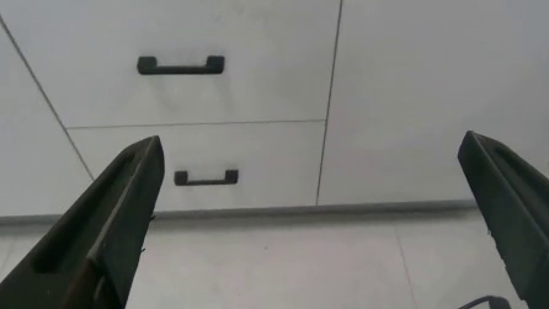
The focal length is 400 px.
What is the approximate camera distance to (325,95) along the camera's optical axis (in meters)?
0.561

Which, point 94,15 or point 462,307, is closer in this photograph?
point 94,15

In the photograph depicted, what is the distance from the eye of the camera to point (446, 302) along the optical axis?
28.78 inches

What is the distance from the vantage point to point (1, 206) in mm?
750

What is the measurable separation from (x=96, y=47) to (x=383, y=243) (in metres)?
0.617

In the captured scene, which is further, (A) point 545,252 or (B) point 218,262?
(B) point 218,262

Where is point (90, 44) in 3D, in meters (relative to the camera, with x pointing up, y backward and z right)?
(0.133, -0.498, -0.225)

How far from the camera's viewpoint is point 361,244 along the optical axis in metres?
0.803

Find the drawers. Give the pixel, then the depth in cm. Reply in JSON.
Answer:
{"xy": [181, 64], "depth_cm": 52.1}

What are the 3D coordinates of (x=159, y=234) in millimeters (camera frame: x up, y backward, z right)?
(-162, -811, -232)

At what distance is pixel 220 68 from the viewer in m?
0.512

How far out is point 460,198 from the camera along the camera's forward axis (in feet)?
2.492

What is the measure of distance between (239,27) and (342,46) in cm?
12.8

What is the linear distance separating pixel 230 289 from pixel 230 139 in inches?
11.73

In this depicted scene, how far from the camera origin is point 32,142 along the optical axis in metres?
0.623

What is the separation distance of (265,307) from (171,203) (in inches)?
10.14

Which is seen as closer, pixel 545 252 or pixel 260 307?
pixel 545 252

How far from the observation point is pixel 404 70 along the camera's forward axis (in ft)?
1.740
